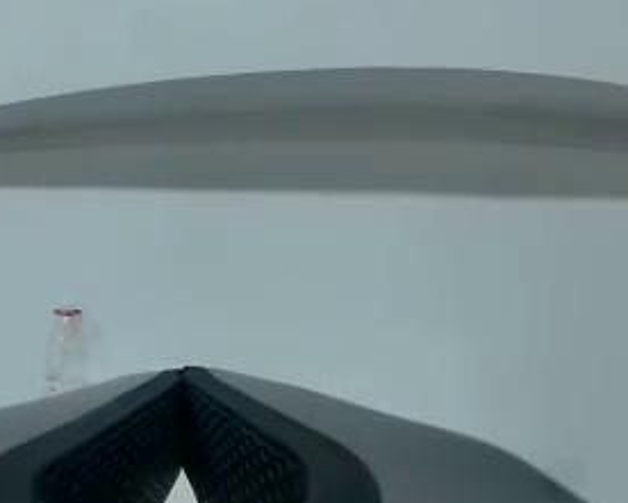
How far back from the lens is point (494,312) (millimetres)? 646 millimetres
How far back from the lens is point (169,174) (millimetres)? 638 millimetres
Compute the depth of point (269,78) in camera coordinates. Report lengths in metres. 0.508 metres
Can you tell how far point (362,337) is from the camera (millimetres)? 639 millimetres
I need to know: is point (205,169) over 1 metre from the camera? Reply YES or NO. NO
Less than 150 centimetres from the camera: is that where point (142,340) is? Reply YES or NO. YES
